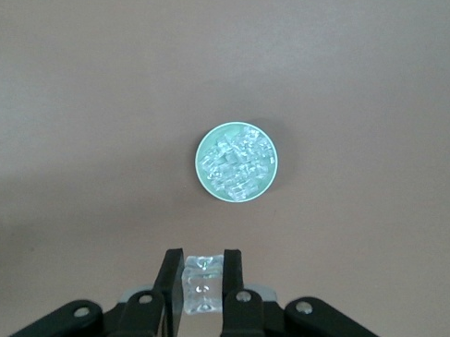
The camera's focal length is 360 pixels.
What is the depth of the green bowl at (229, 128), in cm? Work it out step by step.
Actual size ≈ 13.5 cm
Edge pixels: (195, 162), (277, 162)
Size in the image = 277 - 195 = 82 px
Depth = focal length * actual size / size in the image = 360 * 13.5 / 82 = 59.3 cm
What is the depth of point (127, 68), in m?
0.617
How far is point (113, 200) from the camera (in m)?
0.652
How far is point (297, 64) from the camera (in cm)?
60.8
